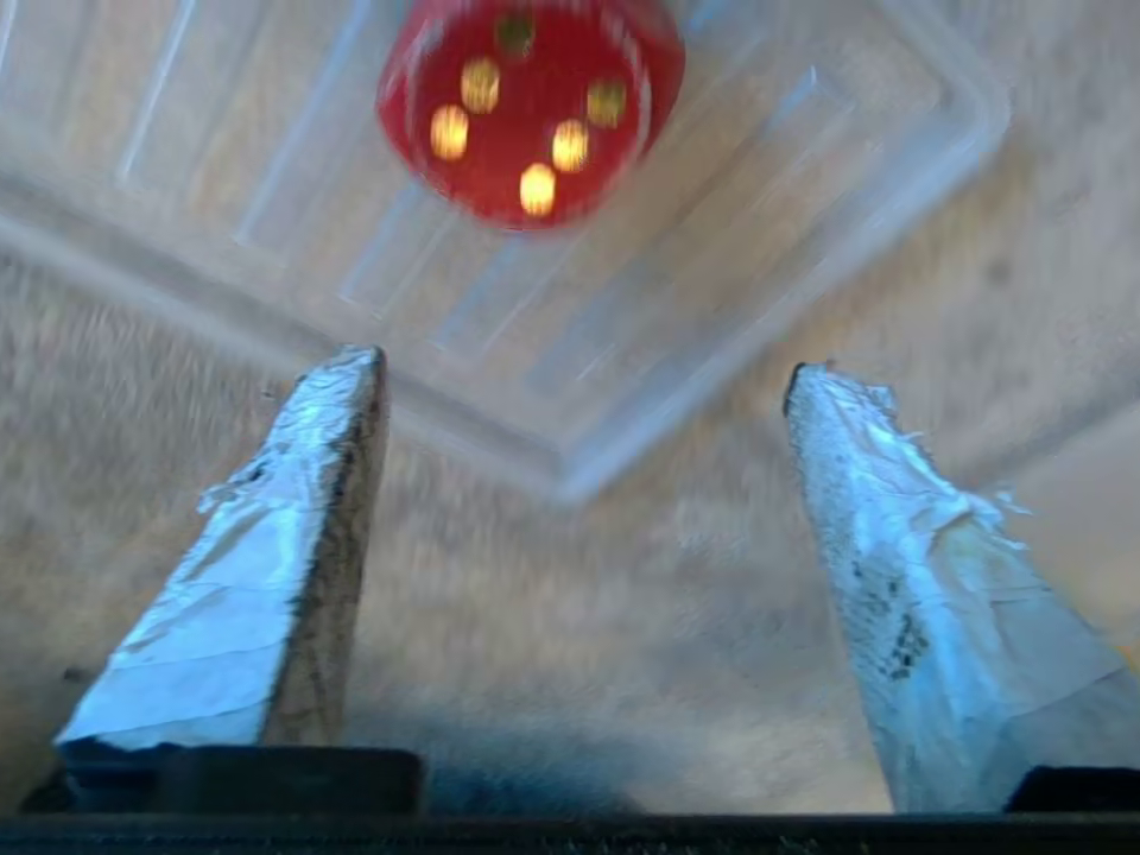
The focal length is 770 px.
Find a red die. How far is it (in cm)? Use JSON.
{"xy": [530, 108], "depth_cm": 14.2}
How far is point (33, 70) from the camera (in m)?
0.184
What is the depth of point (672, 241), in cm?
21.7
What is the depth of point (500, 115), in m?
0.143
